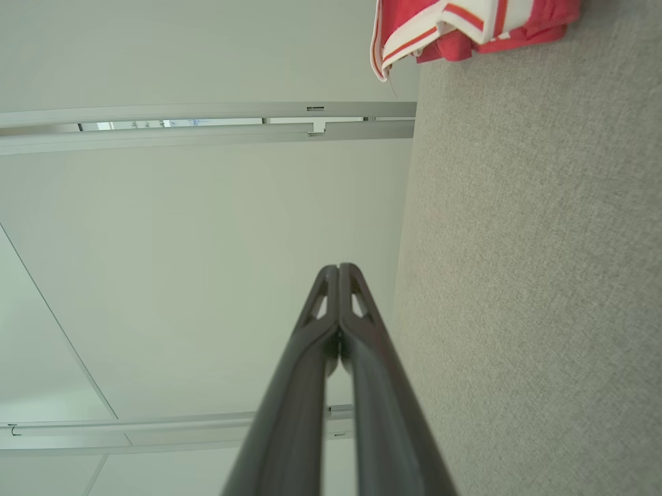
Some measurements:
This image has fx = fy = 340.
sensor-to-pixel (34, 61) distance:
61.5 centimetres
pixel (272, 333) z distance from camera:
104.4 centimetres
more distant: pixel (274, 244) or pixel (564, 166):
pixel (274, 244)
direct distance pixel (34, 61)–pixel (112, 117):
16.2 centimetres
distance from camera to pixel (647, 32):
12.6 centimetres
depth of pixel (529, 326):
20.8 centimetres
